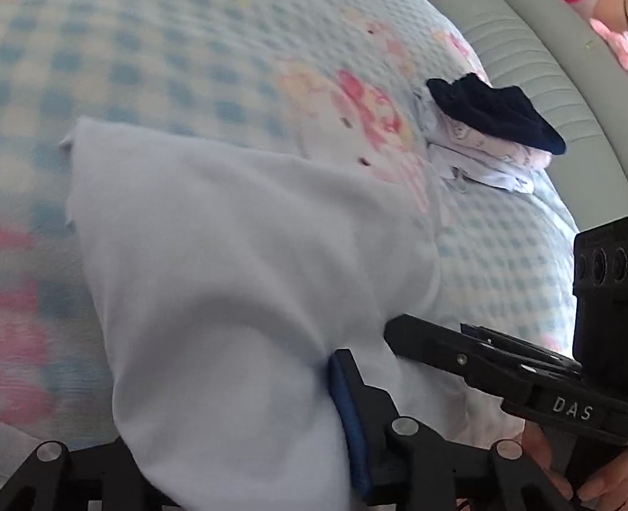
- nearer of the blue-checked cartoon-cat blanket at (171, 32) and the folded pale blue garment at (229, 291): the folded pale blue garment
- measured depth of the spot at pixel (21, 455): 2.5 inches
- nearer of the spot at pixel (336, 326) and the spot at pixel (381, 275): the spot at pixel (336, 326)
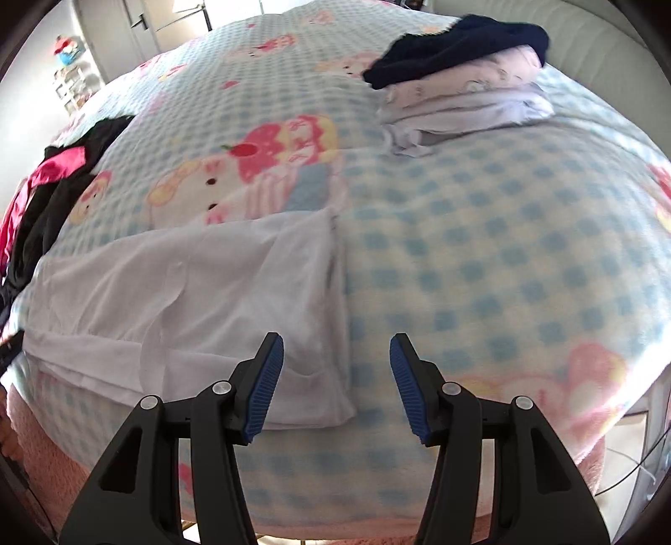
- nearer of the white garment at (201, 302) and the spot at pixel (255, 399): the spot at pixel (255, 399)
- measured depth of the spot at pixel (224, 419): 2.5 inches
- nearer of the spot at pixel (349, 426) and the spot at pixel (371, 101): the spot at pixel (349, 426)
